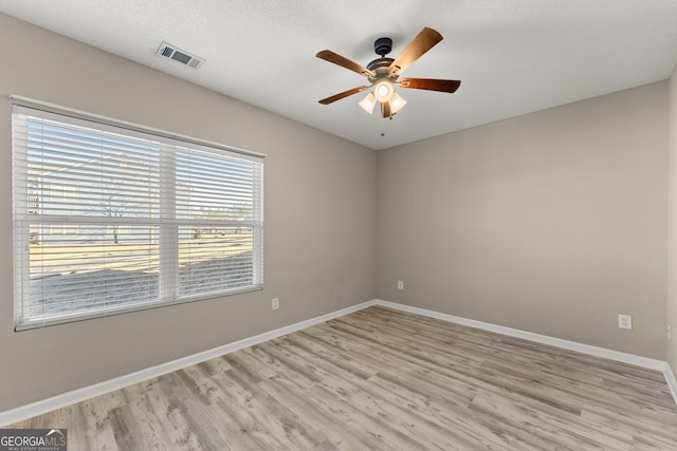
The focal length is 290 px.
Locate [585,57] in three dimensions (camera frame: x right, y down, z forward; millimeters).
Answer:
(1930, -1314, 2232)

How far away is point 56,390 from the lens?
1.99m

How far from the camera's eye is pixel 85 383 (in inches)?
82.6

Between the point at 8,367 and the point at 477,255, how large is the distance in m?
4.38

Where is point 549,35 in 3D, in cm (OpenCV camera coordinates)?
(146, -132, 198)

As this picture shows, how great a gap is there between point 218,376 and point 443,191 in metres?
3.45

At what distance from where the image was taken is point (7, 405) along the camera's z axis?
1.82m

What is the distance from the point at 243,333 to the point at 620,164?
13.6ft

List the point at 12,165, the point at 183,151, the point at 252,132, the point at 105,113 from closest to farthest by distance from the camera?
the point at 12,165, the point at 105,113, the point at 183,151, the point at 252,132

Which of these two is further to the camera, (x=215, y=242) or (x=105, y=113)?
(x=215, y=242)

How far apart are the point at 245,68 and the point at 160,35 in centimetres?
62

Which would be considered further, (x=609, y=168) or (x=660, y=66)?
(x=609, y=168)

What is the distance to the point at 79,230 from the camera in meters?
2.12

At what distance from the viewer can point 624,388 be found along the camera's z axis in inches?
89.4

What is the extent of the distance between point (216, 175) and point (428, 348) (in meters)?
2.86

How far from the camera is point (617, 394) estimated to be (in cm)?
219

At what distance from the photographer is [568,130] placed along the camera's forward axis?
304 cm

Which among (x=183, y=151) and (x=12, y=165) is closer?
(x=12, y=165)

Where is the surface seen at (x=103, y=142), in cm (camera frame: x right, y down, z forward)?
(-183, -65, 222)

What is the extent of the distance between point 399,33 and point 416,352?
2842 mm

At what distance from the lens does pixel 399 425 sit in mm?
1863

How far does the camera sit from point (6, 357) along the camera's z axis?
1832 millimetres

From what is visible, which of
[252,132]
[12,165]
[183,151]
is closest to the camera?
[12,165]
